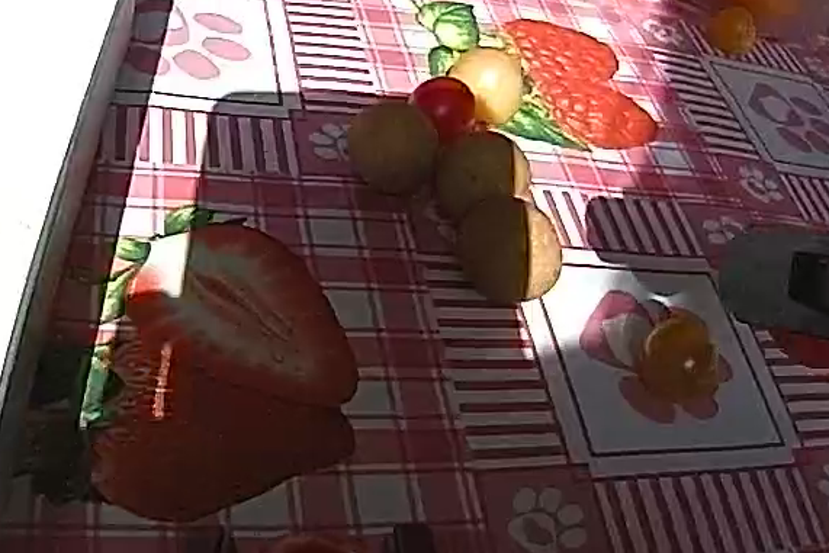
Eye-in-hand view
What would you say the width of the round brown fruit at <392, 142> is? Reply in plain English. -> Roughly 24 mm.
Estimate how far from the lens the round brown fruit at <392, 142> is. Reply in plain English. -> It's about 233 mm away.
